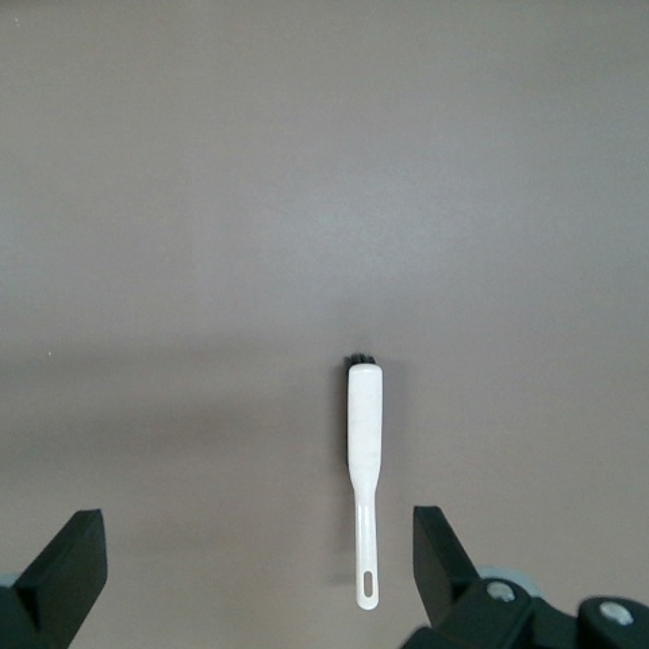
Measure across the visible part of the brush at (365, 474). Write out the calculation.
Physical size ≈ 27.5 cm
Edges: (365, 363), (365, 609)
Size in the image = 609 - 363 = 246 px
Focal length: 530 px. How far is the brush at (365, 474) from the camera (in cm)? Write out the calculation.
Distance = focal length * physical size / size in the image = 530 * 27.5 / 246 = 59.2 cm
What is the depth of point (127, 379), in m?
0.64
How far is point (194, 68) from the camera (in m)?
0.60
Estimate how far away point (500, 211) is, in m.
0.62
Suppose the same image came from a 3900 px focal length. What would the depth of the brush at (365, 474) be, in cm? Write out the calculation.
Distance = focal length * physical size / size in the image = 3900 * 27.5 / 246 = 436.0 cm
